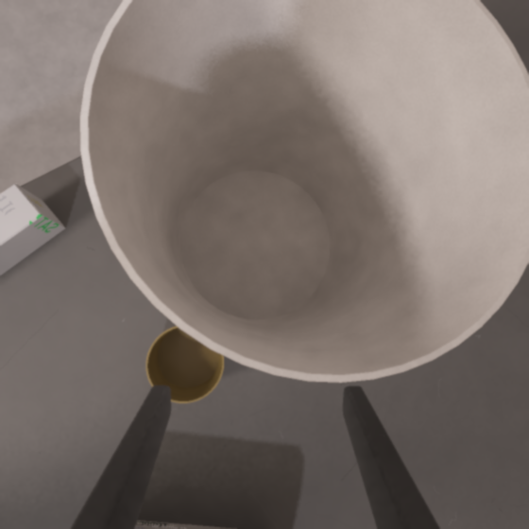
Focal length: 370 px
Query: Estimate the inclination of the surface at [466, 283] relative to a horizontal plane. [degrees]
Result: 88°.
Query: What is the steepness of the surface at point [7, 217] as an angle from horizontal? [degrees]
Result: 0°.
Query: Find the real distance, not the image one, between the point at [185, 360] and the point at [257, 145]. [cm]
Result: 15.6 centimeters.
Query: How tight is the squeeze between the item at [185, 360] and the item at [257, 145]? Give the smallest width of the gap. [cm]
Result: 1.1 centimeters.
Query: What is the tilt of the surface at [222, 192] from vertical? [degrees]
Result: 90°.
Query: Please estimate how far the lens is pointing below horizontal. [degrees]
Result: 79°.
